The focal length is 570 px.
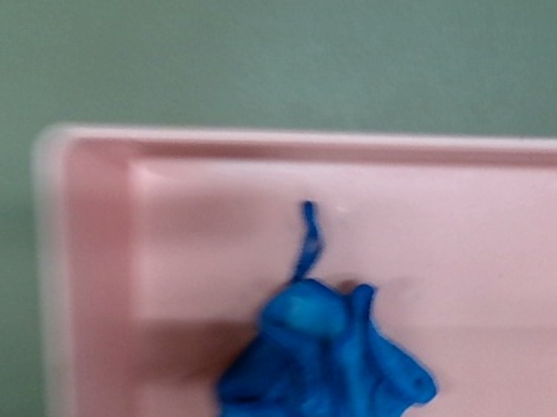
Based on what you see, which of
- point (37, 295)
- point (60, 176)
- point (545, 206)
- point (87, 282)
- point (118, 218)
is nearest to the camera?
point (60, 176)

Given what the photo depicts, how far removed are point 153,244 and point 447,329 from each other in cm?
18.4

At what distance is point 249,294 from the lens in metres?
0.34

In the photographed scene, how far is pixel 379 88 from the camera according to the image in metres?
0.33

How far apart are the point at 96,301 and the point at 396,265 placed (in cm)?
16.9

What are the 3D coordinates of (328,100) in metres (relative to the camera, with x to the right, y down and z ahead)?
(0.029, -0.062, 0.329)

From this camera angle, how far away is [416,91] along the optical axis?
0.33 meters

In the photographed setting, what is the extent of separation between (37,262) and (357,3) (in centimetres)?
24.2

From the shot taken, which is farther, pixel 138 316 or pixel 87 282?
pixel 138 316

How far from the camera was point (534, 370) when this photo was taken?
0.34 metres

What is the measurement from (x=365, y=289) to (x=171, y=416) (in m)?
0.15

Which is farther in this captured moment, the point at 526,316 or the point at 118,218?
the point at 526,316

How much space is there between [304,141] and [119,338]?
15.6 cm

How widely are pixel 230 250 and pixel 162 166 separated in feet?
0.20

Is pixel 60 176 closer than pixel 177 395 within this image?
Yes

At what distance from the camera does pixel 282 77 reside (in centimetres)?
32.8

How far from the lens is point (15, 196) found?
34.2 centimetres

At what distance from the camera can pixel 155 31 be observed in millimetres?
327

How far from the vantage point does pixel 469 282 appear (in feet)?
1.10

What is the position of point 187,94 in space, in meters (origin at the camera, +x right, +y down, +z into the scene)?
(-0.052, -0.065, 0.331)

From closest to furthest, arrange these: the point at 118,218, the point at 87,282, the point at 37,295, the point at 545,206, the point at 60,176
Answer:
1. the point at 60,176
2. the point at 87,282
3. the point at 118,218
4. the point at 545,206
5. the point at 37,295

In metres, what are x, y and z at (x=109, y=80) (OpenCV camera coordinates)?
(-0.097, -0.073, 0.332)

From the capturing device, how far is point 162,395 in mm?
350
